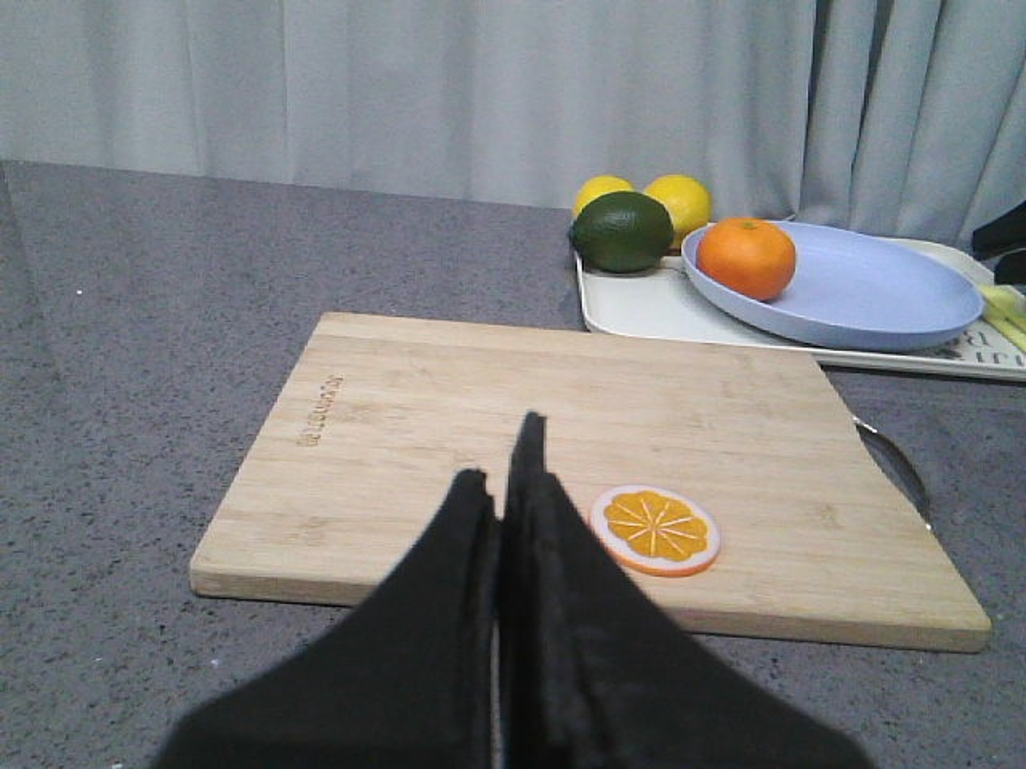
Question: Looking at the picture, what's the actual width of the green fruit?
Options: 182 mm | 85 mm
Answer: 85 mm

Question: Camera-to-wooden board range?
Options: 434 mm | 633 mm | 922 mm
Answer: 434 mm

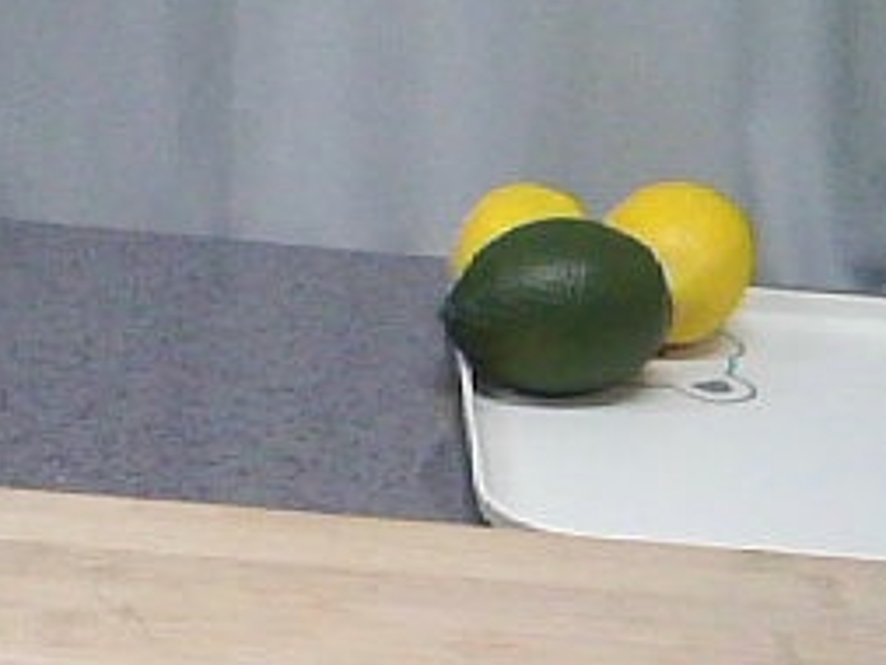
Question: Camera-to-yellow lemon at (698, 236) range?
Options: 343 mm | 703 mm | 168 mm
Answer: 703 mm

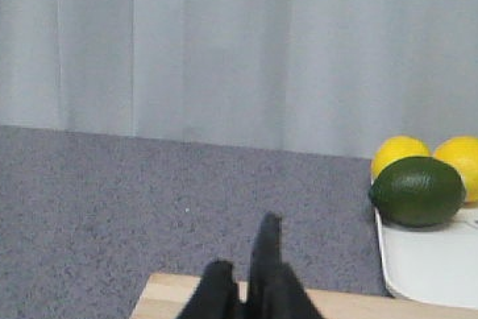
Question: Camera-to-green fruit range?
Options: 1869 mm | 587 mm | 1047 mm
Answer: 587 mm

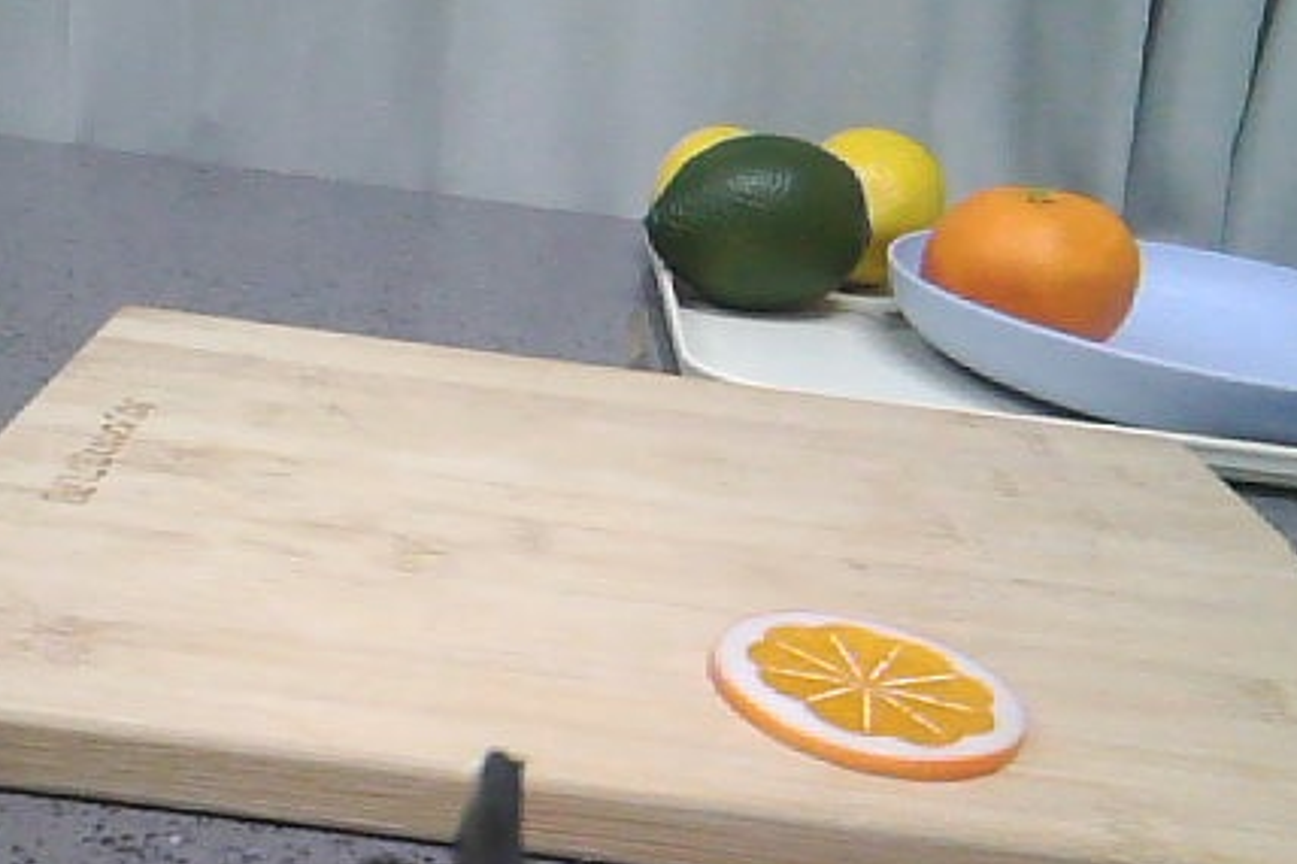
Question: Camera-to-orange slice range?
Options: 278 mm | 70 mm | 557 mm | 139 mm
Answer: 278 mm

